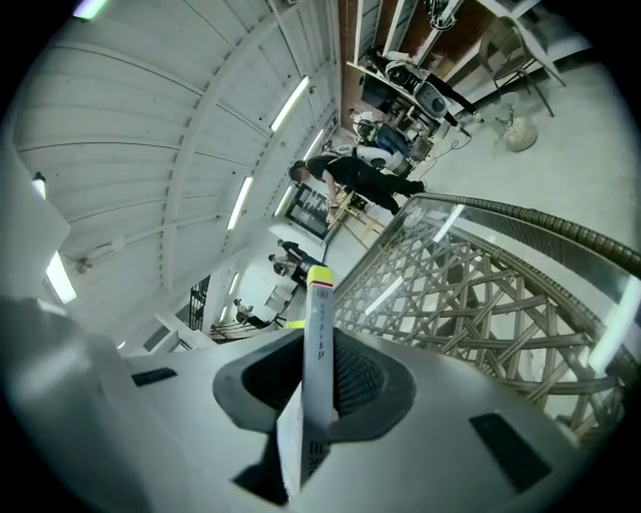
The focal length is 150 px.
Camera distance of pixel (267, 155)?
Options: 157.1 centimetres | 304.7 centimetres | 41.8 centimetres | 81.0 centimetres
304.7 centimetres
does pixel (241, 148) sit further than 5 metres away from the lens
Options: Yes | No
No
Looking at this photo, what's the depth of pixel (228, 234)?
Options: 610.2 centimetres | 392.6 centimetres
392.6 centimetres
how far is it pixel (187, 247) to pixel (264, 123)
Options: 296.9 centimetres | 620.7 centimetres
296.9 centimetres
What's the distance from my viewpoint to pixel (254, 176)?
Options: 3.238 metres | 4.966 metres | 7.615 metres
3.238 metres
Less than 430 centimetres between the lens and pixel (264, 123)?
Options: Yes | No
Yes
